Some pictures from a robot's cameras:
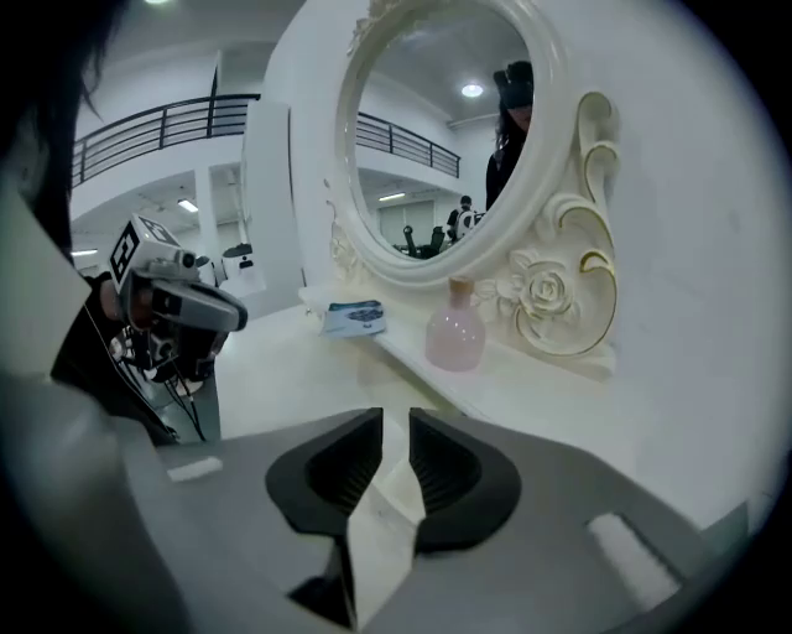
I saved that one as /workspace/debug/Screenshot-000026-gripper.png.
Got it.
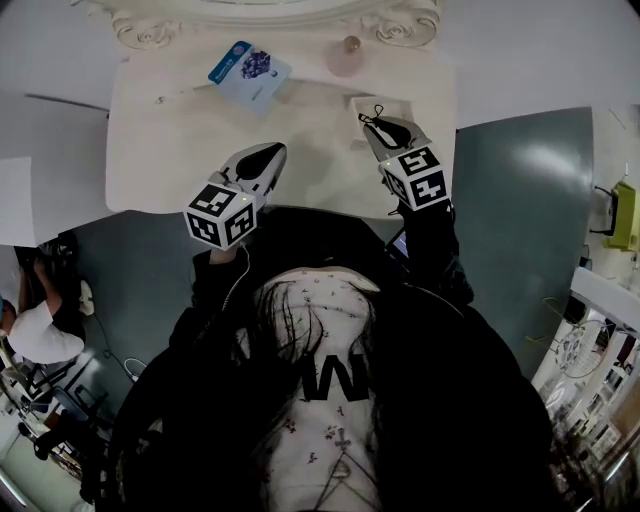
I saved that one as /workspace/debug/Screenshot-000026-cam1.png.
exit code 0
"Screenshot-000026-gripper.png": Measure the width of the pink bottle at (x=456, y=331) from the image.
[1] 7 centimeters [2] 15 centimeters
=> 1
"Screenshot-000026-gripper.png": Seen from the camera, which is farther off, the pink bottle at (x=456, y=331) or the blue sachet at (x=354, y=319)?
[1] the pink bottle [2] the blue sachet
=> 2
